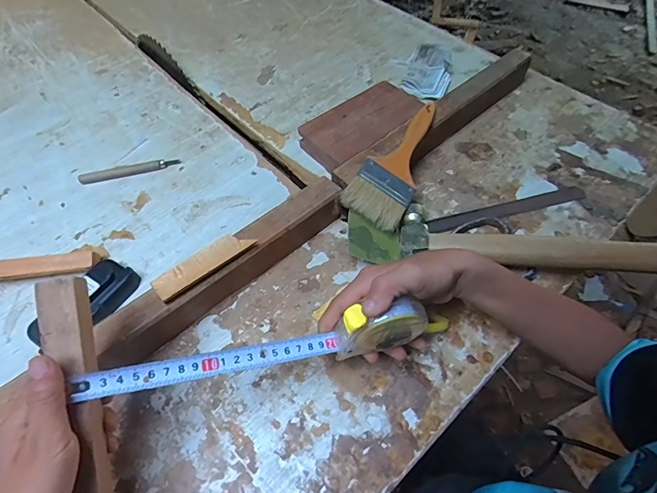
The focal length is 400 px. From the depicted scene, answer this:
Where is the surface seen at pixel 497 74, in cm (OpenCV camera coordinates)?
(24.6, -25.0, 58.2)

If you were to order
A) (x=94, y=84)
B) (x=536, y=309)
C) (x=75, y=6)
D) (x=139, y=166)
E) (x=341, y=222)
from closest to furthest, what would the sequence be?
1. (x=536, y=309)
2. (x=341, y=222)
3. (x=139, y=166)
4. (x=94, y=84)
5. (x=75, y=6)

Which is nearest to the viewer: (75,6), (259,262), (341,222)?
(259,262)

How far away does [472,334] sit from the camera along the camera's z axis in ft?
1.320

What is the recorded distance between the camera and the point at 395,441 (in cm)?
34.7

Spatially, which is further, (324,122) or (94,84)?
(94,84)

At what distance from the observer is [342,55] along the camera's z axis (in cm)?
71.5

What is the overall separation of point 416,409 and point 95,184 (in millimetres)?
479

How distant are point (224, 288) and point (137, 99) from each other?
40.8cm

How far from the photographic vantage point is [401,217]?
454 millimetres

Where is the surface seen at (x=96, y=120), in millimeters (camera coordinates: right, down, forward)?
(-353, -192, 602)

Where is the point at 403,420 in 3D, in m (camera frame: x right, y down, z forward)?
(0.066, 0.156, 0.357)

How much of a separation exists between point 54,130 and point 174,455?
0.514m

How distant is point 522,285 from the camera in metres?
0.355

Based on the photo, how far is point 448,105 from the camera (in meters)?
0.534

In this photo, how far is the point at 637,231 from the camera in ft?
4.049

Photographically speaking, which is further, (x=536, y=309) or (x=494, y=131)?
(x=494, y=131)

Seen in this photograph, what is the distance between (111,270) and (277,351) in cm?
22.4

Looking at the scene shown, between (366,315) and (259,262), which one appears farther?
(259,262)

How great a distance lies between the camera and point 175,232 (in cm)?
47.7

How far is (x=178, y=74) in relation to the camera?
2.141 ft

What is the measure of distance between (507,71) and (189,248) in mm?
515

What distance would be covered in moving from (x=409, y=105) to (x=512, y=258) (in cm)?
27.1
